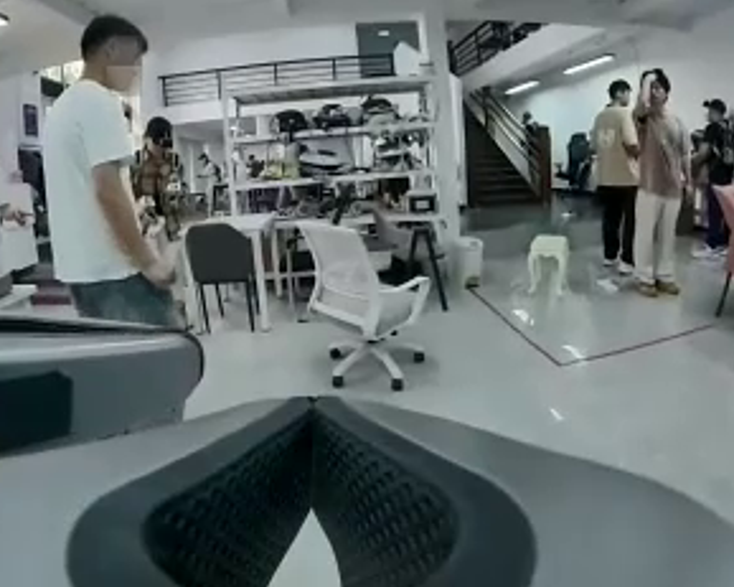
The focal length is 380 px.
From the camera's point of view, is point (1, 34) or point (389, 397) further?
point (1, 34)

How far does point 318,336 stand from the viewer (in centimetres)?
260.3

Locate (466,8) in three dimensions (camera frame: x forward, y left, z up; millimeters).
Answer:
(3308, -1131, 2926)

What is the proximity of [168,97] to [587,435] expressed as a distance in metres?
5.26

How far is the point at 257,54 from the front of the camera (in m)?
4.06

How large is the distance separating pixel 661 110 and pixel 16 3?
5.46 metres

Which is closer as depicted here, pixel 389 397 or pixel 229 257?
pixel 389 397

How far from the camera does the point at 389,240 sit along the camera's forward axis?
276.3cm

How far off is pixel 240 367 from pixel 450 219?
2474mm

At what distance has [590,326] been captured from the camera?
242.9 centimetres

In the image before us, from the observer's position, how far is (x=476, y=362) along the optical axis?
2.17 m

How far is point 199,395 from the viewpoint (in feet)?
6.37

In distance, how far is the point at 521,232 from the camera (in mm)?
4358

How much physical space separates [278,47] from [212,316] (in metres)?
3.46

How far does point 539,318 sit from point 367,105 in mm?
2271

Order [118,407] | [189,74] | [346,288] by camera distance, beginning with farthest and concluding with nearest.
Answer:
[189,74] → [346,288] → [118,407]

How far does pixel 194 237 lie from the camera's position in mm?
2287

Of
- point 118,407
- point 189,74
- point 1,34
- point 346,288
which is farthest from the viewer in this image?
point 189,74

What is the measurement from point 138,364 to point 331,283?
186.9 centimetres

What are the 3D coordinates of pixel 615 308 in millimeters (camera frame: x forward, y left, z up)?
(2621, -1812, -165)

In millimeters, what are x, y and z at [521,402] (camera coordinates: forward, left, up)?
(1790, -728, -527)

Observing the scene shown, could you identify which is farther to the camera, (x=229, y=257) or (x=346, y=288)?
(x=229, y=257)

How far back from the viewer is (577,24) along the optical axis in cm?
351.7
